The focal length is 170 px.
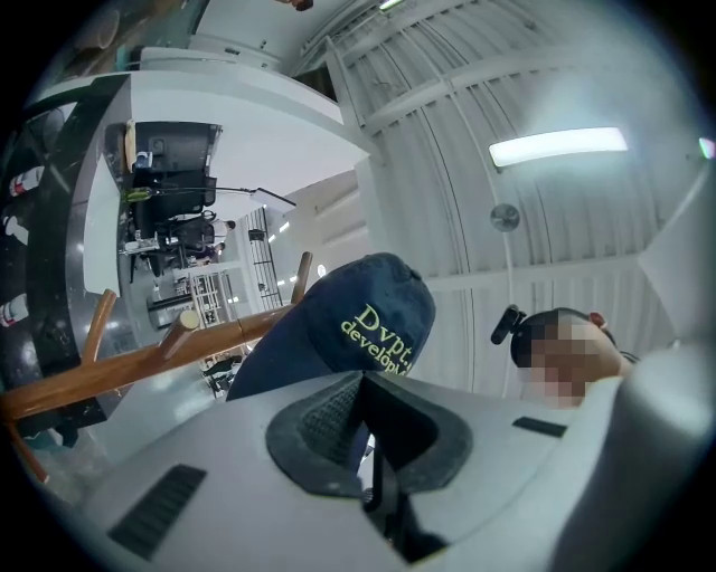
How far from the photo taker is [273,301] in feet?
19.807

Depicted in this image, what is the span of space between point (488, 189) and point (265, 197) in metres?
2.062

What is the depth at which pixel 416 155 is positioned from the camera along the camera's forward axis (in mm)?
1509

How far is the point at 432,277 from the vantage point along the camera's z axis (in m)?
1.734

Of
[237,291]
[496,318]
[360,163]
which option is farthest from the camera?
[237,291]

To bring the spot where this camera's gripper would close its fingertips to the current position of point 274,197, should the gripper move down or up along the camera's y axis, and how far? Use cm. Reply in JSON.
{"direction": "up", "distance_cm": 89.9}

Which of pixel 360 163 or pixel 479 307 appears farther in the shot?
pixel 360 163

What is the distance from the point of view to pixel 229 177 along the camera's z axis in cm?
158.8

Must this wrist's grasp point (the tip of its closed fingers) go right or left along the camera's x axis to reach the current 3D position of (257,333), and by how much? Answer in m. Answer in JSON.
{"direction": "left", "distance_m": 0.142}

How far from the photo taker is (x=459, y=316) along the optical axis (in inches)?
64.22

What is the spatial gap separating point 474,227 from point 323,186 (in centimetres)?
531.9

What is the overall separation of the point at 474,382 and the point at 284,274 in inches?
270.08

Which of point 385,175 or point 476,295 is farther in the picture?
point 385,175

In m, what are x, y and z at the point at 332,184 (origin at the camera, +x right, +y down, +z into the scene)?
(-0.914, -3.330, 4.932)

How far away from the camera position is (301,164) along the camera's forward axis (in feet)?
5.547

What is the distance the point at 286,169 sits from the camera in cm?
175.3

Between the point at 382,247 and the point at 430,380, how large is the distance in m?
1.818

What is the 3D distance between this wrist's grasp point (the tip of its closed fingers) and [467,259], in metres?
1.731

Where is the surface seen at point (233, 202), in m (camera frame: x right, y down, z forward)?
(-2.672, -1.782, 2.821)

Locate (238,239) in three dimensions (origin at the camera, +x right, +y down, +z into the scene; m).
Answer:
(-4.286, -1.691, 5.065)

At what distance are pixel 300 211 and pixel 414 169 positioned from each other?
5421 mm

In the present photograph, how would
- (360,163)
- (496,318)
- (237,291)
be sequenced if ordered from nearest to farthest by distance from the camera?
(496,318)
(360,163)
(237,291)

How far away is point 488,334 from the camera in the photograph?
4.790ft

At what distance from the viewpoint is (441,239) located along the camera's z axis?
158.9cm

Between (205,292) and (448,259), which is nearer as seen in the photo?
(448,259)

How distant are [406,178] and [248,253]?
581.4 centimetres

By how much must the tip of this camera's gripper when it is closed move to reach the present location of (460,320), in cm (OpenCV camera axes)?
(104.3, 29.1, 152.0)
